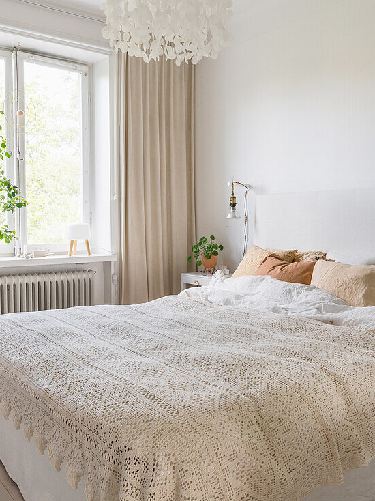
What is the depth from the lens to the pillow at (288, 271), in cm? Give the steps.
Edges: (258, 266), (312, 275)
True size across the line of sight ≈ 34.1 cm
Apparent size = √((312 - 258)² + (275 - 266)²) = 55 px
Focal length ≈ 490 px
Depth = focal length · true size / apparent size = 490 · 34.1 / 55 = 303.8 cm
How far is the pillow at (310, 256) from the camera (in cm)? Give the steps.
Edges: (295, 257), (326, 254)
True size across the line of sight ≈ 21.2 cm
Apparent size = √((326 - 295)² + (257 - 254)²) = 31 px
Depth = focal length · true size / apparent size = 490 · 21.2 / 31 = 335.1 cm
